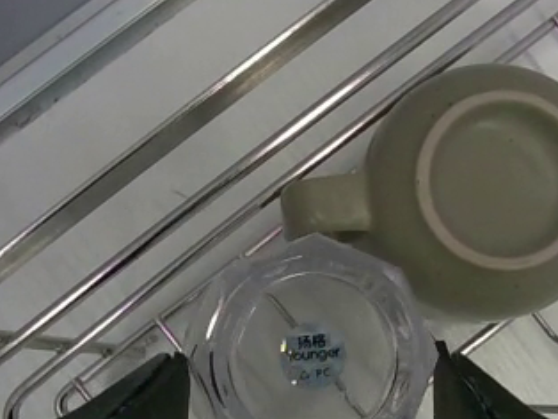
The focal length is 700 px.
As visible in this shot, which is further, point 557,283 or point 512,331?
point 512,331

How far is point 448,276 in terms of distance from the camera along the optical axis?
0.503ft

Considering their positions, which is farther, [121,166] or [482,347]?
[482,347]

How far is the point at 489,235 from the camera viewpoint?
15.1cm

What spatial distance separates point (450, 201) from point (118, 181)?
2.79 inches

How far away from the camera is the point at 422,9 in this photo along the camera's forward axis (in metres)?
0.24

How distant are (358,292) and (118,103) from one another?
5.27 inches

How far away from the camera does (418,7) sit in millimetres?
239

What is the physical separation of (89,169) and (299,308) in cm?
12.5

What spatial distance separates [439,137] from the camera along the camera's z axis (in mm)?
154

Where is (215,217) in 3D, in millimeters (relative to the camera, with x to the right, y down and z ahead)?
(-20, 3, 233)

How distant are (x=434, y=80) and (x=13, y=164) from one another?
0.15 metres

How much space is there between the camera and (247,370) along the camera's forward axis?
0.452 feet

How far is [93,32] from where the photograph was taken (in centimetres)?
25.1

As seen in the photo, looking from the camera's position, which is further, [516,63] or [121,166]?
[516,63]

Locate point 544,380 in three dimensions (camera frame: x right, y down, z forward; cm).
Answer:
(8.9, 5.7, 22.1)

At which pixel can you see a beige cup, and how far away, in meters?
(509, 189), 0.152 meters

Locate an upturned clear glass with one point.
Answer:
(310,364)

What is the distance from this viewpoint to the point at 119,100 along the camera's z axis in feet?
0.80
